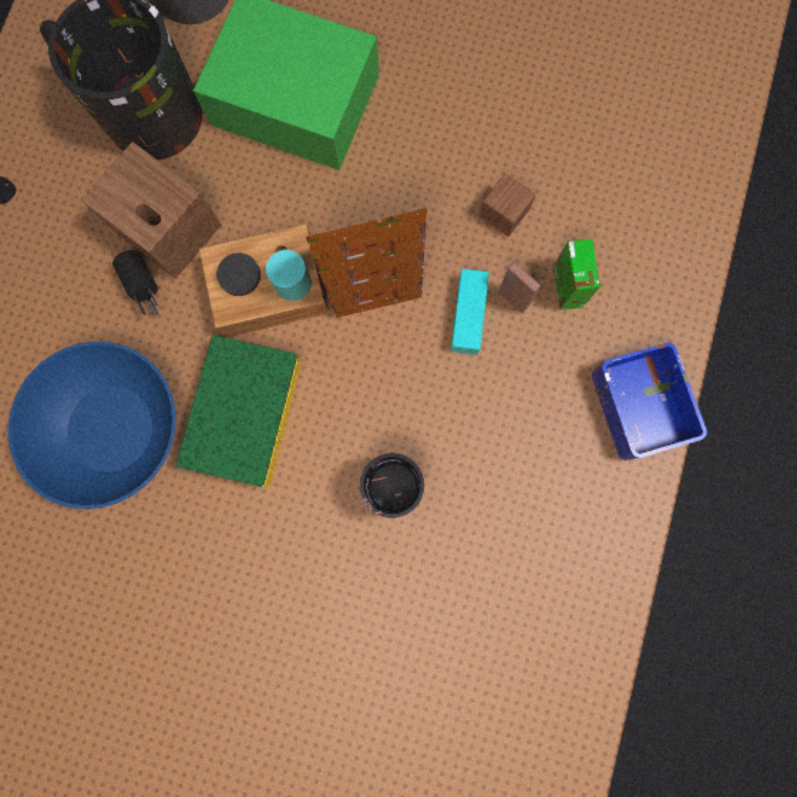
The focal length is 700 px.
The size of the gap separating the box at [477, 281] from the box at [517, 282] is 0.4 in.
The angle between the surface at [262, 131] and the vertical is 0°.
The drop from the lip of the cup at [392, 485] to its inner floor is 2.1 in.
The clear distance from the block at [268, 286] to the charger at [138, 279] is 1.7 in.
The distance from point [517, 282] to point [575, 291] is 1.7 in.
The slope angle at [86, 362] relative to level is 54°.
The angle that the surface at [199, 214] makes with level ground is 90°.
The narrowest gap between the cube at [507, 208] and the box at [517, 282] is 1.7 in.
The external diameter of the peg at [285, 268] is 1.2 in.
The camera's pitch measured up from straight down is 9°.
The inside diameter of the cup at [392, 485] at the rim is 1.6 in.
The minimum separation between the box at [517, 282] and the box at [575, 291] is 1.0 in.
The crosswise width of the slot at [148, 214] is 0.4 in.
